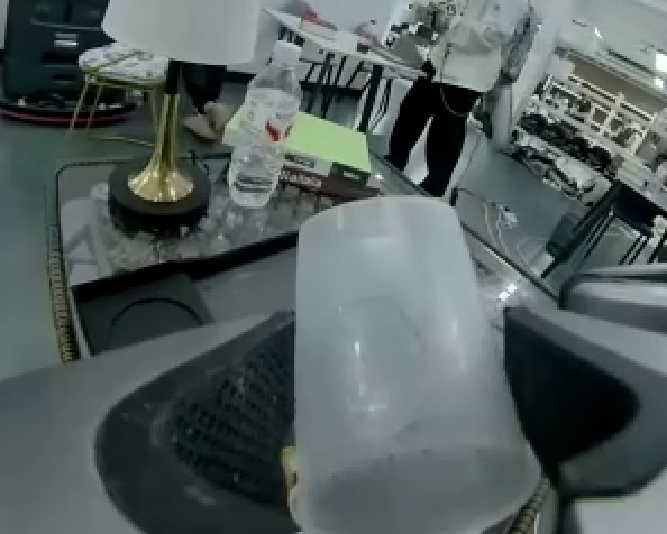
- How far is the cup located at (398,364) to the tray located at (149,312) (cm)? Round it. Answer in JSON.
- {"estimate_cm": 29}
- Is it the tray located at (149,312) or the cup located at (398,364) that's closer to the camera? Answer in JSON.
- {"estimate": "cup"}
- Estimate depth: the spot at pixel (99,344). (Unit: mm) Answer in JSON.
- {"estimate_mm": 264}
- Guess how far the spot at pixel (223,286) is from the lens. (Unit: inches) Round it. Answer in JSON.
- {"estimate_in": 15}
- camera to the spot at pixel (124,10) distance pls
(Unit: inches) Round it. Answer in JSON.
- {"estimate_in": 9}
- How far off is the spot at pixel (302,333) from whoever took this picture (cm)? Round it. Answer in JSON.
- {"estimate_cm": 9}
